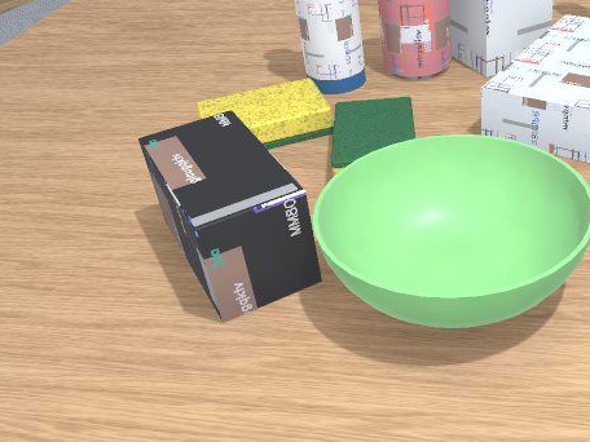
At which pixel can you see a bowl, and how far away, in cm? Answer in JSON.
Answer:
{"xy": [454, 228], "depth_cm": 49.2}

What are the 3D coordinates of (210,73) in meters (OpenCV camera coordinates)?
(-0.088, -0.157, 0.789)

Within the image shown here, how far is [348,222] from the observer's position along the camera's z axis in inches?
18.66

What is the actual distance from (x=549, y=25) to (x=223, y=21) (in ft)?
1.353

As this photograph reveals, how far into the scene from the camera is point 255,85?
747 millimetres

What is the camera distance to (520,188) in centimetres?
47.5

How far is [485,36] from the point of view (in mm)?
666

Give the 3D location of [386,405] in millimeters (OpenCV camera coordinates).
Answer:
(49, 100, 385)

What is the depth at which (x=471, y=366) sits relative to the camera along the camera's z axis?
39.6cm

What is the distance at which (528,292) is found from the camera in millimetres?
362

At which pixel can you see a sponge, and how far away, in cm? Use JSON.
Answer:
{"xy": [277, 113], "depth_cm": 63.1}

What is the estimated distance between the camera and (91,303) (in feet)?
1.642

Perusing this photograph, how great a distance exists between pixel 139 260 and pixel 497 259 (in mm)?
252

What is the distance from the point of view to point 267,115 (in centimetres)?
63.0
